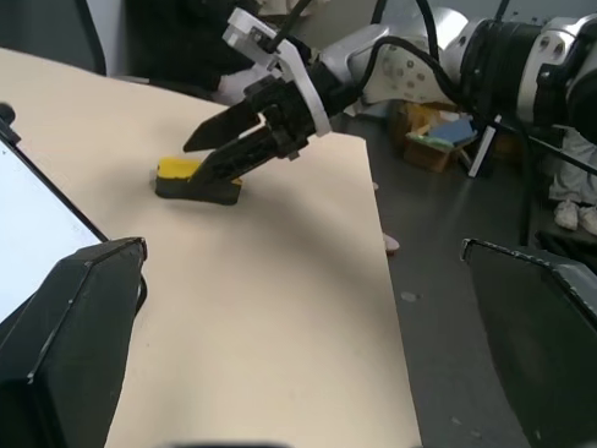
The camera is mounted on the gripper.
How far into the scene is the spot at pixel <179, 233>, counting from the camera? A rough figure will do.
Somewhere near 13 inches.

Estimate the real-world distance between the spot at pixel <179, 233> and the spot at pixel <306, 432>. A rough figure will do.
7 inches

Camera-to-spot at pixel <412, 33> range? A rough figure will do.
14 inches.

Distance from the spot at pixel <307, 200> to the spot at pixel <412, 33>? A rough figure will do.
They're about 6 inches apart.

